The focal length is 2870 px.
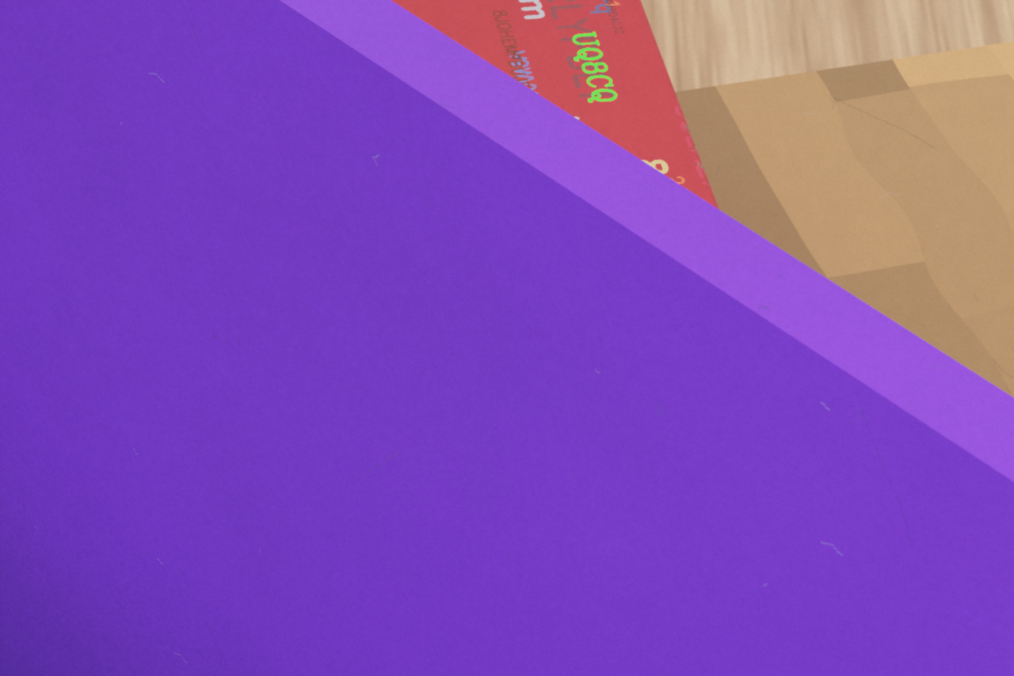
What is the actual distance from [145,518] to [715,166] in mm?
289

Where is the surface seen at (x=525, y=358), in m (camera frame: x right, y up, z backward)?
(0.002, -0.002, -0.243)

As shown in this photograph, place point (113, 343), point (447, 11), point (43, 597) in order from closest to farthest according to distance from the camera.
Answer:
point (113, 343)
point (43, 597)
point (447, 11)

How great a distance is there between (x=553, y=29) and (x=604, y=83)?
17 millimetres

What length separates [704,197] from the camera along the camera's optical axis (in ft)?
1.541

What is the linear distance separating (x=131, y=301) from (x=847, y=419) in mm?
97

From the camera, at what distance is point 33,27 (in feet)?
0.907

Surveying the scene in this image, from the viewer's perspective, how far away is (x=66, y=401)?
12.18 inches

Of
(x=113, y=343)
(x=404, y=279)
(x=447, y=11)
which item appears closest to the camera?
(x=404, y=279)

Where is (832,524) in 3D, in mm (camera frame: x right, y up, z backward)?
(25, -14, -223)

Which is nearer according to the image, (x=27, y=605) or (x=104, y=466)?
(x=104, y=466)

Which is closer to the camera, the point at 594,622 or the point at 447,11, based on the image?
the point at 594,622

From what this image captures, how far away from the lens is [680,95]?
23.53 inches

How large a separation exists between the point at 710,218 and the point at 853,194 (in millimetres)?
356

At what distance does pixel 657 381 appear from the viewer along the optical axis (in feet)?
0.756

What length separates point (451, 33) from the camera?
499mm

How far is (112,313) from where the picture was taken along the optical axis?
29.2cm

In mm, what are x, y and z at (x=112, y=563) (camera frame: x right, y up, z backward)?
(-44, -25, -320)

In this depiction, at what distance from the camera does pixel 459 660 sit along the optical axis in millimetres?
275

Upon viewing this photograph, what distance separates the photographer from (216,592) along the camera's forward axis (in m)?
0.305

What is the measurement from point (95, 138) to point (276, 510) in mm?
41

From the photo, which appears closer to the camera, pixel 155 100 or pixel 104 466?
pixel 155 100

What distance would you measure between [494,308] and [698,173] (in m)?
0.235
